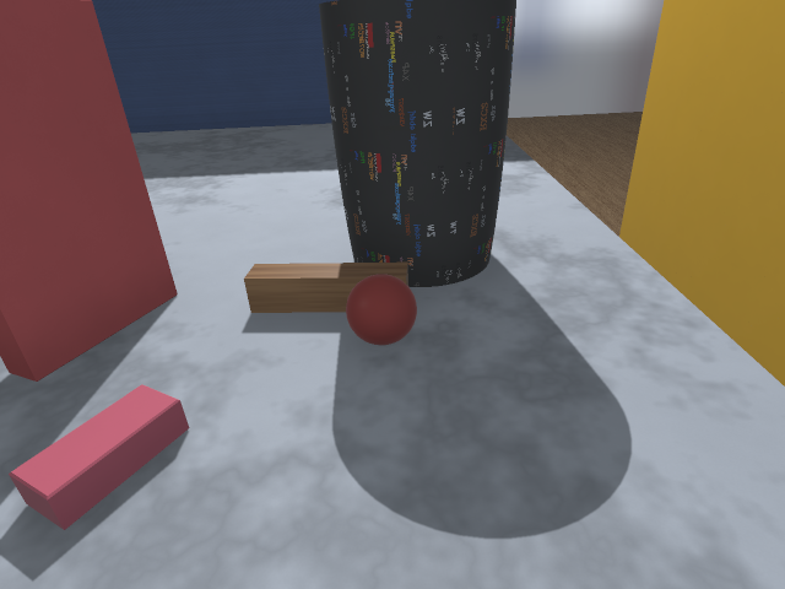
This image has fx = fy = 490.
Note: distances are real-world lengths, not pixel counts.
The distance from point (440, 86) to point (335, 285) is 5 inches.
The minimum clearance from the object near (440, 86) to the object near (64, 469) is 6 inches.
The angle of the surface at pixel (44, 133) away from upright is 0 deg.
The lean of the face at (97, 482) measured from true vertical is 0 deg.
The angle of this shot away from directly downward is 61 deg.
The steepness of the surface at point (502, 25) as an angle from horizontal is 90 deg.
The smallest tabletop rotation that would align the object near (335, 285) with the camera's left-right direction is 4 deg.
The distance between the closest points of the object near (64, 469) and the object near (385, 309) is 4 inches.
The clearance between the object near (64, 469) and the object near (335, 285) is 4 inches.
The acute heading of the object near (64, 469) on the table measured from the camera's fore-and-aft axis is 30 deg.
